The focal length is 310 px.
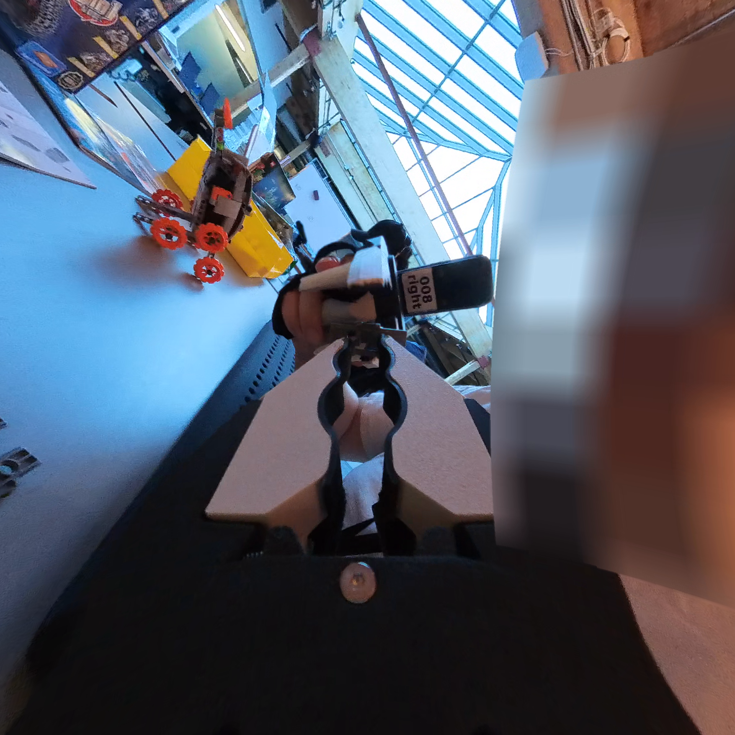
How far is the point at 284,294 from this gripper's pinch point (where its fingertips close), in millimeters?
135

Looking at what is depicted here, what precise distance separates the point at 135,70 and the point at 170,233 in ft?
14.496

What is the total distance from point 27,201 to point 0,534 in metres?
0.256

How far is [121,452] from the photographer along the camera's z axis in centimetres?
18.0

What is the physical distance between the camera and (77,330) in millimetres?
205

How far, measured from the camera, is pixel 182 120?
3.798 meters

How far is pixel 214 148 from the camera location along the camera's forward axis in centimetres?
39.9

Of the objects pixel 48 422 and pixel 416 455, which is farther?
pixel 48 422

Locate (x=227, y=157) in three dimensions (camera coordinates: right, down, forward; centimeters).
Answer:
(-18.3, -27.4, 40.1)

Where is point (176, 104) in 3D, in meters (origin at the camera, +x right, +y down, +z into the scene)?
(-2.280, -3.144, 3.684)

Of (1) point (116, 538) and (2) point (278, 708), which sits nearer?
(2) point (278, 708)

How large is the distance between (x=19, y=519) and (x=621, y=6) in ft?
11.595

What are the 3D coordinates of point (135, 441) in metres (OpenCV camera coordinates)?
(-0.145, 0.046, 0.192)

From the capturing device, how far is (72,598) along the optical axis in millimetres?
114

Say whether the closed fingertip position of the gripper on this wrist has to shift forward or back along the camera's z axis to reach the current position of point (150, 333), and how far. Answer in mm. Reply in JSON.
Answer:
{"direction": "forward", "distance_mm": 120}

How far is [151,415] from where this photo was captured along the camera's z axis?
21.7 centimetres

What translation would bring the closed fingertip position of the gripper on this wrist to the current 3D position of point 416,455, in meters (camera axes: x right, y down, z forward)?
(0.013, 0.036, -0.076)

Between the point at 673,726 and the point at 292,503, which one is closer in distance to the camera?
the point at 673,726

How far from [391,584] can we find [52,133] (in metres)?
0.534

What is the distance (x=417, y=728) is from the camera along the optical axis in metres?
0.037

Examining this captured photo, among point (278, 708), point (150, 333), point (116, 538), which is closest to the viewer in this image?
point (278, 708)

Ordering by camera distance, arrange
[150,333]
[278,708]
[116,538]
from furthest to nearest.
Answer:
1. [150,333]
2. [116,538]
3. [278,708]

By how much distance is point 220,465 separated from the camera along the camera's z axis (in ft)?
0.245

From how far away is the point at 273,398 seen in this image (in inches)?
3.78

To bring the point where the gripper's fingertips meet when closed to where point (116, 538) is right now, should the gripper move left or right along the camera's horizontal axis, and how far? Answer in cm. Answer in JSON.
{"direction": "left", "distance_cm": 11.3}

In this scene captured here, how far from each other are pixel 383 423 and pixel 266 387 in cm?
18.0

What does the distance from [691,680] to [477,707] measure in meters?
0.223
